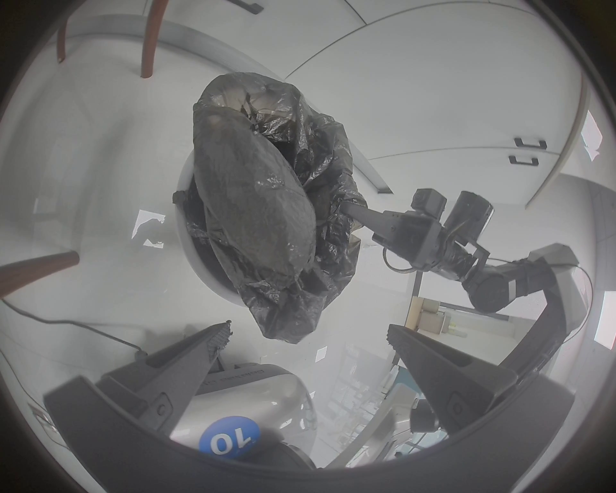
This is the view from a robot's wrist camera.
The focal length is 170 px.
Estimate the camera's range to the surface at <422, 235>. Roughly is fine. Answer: 141 millimeters, roughly.
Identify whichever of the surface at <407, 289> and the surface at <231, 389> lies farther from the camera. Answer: The surface at <407, 289> is more distant.
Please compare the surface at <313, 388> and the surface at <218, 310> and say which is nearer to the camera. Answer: Closer: the surface at <218, 310>
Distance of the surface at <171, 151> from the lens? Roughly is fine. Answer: Looks like 248 millimeters.
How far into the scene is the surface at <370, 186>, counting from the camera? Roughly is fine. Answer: Its depth is about 805 millimeters.
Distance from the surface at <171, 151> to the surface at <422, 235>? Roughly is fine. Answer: 438 millimeters
